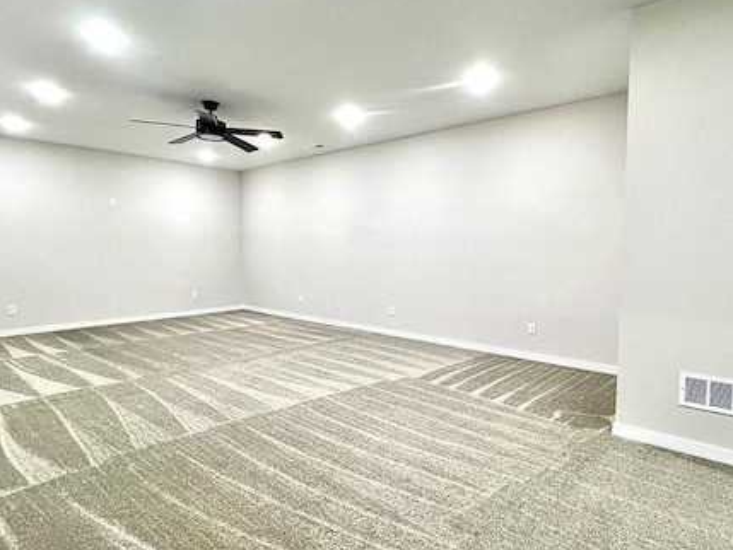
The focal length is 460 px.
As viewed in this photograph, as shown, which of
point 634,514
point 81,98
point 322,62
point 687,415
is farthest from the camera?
point 81,98

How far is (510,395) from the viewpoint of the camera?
12.9ft

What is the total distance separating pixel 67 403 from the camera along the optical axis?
13.0ft

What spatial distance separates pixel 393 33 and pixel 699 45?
2004mm

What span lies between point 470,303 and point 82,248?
5884mm

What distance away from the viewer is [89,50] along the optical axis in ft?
12.6

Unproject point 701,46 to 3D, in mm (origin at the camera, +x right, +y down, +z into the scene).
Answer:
(2066, -1401, 2672)

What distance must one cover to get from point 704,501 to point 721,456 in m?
0.54

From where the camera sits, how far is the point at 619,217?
14.5 feet

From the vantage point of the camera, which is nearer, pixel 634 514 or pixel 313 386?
pixel 634 514

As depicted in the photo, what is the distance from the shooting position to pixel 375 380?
4.47 meters

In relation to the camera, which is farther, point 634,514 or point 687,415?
point 687,415

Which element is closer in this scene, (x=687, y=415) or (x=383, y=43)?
(x=687, y=415)

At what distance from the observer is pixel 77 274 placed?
7.42m

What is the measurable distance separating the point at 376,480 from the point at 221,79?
3.77 meters

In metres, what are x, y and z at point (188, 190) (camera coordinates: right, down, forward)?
(-3.11, -1.50, 8.61)

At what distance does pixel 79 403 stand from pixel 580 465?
12.5 ft

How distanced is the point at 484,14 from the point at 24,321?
721 centimetres

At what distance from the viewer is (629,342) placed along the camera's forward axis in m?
2.98

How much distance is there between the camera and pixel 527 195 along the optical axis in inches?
203

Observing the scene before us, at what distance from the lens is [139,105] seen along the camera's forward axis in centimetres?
525

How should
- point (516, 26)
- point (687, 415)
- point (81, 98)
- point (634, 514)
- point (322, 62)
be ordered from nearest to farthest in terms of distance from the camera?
point (634, 514), point (687, 415), point (516, 26), point (322, 62), point (81, 98)

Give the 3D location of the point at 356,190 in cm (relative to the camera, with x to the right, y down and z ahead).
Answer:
(-11, -130, 716)
